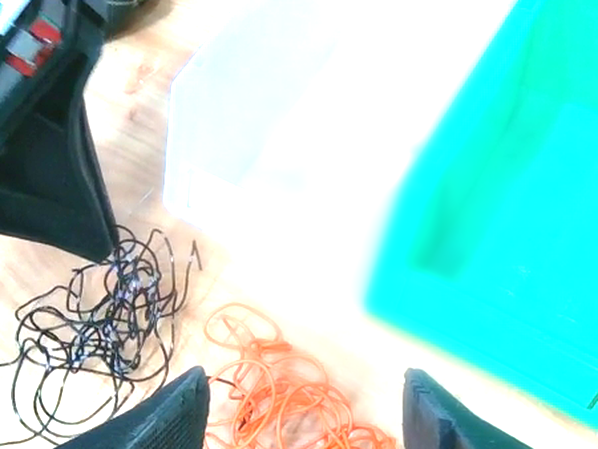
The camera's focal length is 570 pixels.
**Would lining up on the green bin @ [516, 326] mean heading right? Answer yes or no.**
yes

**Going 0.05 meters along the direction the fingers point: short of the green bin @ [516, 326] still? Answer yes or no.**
yes

